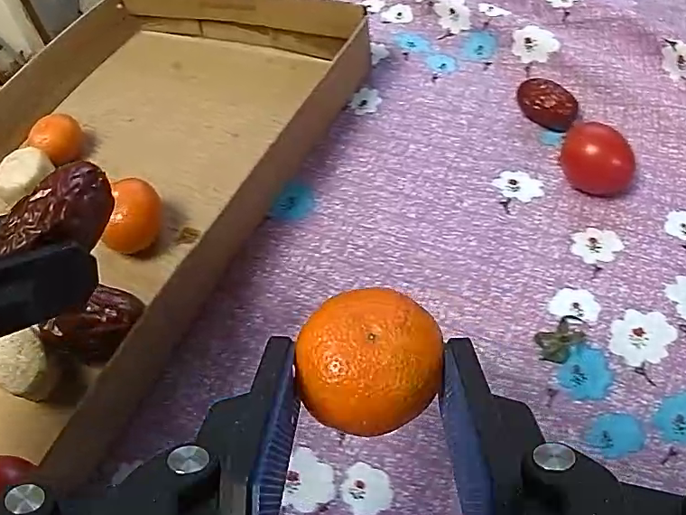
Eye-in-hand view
Grasp planning: width of the tangerine?
1) 18 mm
2) 30 mm
3) 11 mm
2)
